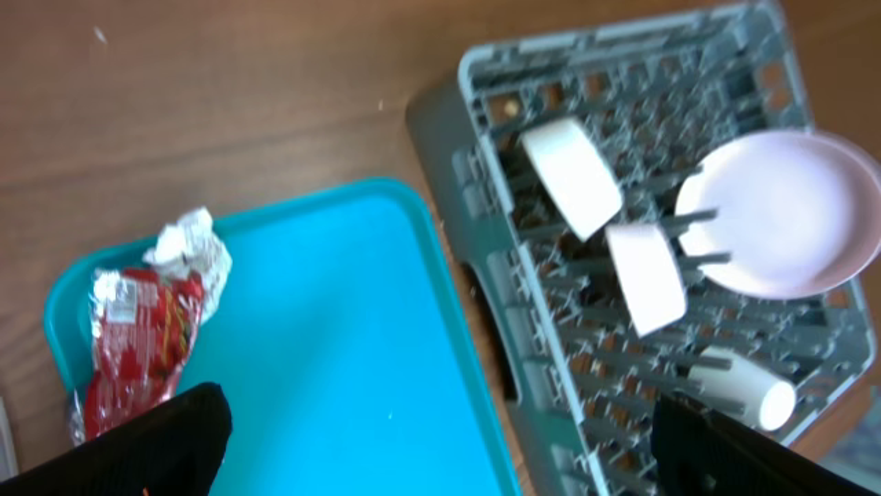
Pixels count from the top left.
[request] Tell me the x, y, z offset in cm from the gripper's fingertips to the red snack wrapper, along camera axes x right, y down, z forward.
[reply] (-20.9, 0.9, 21.8)
